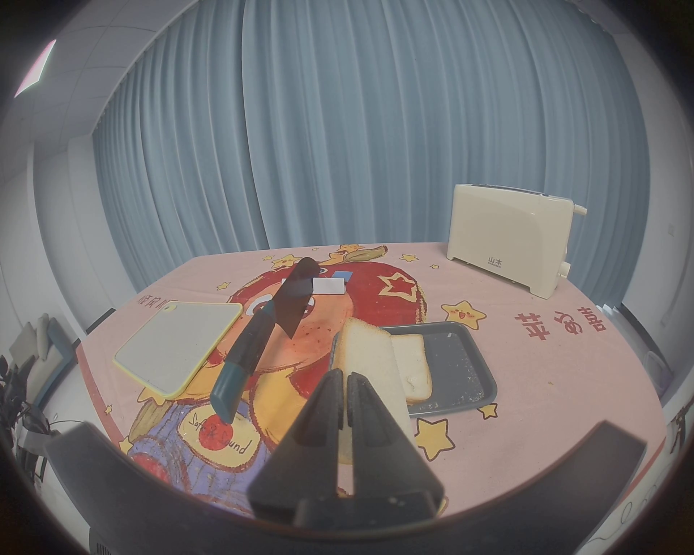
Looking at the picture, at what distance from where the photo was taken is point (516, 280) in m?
0.26

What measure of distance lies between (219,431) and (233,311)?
0.20 metres

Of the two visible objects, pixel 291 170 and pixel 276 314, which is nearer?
pixel 276 314

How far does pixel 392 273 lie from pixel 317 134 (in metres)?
0.85

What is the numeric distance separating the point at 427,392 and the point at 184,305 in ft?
1.54

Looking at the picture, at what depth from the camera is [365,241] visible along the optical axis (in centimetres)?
101.0

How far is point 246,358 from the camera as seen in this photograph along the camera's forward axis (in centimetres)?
14.1

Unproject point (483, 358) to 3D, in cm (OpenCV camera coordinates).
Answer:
(13.8, 8.2, 15.4)

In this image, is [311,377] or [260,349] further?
[311,377]

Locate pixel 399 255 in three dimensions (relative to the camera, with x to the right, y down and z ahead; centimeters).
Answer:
(12.3, -5.2, 42.6)

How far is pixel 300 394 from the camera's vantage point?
16.5cm

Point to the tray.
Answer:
(457, 370)

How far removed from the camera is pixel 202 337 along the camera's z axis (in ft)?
0.78

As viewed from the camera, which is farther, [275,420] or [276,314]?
[276,314]

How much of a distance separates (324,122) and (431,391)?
1052 mm

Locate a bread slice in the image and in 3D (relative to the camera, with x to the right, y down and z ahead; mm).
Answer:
(365,355), at (10, 43, 99)

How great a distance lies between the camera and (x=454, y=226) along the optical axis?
1.111 feet

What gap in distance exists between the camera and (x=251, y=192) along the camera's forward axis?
0.97 m

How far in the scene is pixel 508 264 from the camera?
0.26m
